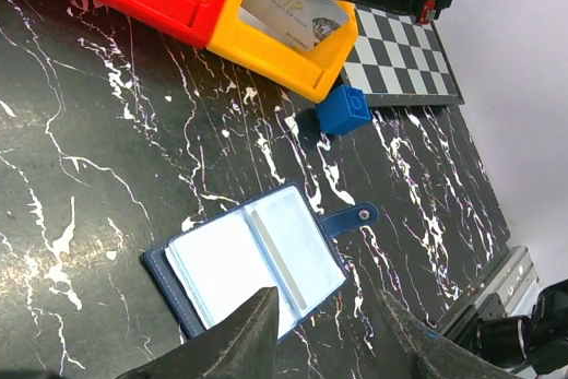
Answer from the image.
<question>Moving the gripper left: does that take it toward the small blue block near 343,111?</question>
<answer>no</answer>
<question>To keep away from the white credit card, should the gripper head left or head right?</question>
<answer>right</answer>
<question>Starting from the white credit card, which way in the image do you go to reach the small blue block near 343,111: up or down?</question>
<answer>down</answer>
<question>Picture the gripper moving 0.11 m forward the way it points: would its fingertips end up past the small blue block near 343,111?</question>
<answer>no</answer>
